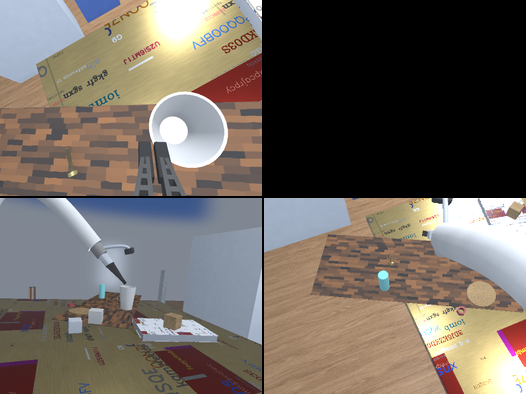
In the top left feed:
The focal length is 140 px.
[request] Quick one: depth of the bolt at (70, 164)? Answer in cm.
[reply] 23.4 centimeters.
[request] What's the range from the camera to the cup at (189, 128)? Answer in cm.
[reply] 21.5 centimeters.
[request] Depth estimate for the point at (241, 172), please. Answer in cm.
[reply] 19.9 centimeters.
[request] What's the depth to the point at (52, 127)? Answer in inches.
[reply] 10.6 inches.
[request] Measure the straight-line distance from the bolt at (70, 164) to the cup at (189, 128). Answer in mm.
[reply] 209 millimeters.
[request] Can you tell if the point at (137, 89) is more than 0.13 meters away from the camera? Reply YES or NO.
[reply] YES.
